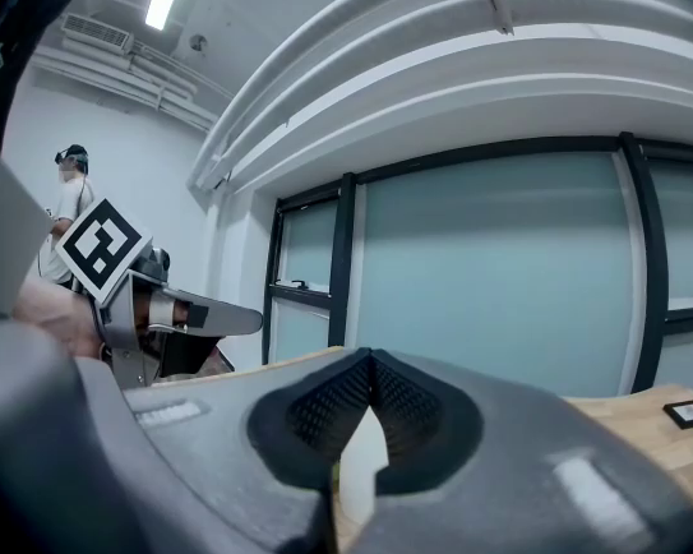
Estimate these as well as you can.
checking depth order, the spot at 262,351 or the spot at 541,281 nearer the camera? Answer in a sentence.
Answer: Measured from the camera, the closer of the spot at 262,351 and the spot at 541,281 is the spot at 541,281.
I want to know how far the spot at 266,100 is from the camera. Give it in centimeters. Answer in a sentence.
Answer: Along the camera's viewing axis, the spot at 266,100 is 158 centimeters out.
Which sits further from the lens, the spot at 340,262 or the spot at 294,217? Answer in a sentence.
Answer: Measured from the camera, the farther of the spot at 294,217 and the spot at 340,262 is the spot at 294,217.
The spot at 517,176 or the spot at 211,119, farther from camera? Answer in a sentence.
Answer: Looking at the spot at 517,176 and the spot at 211,119, the one further back is the spot at 211,119.
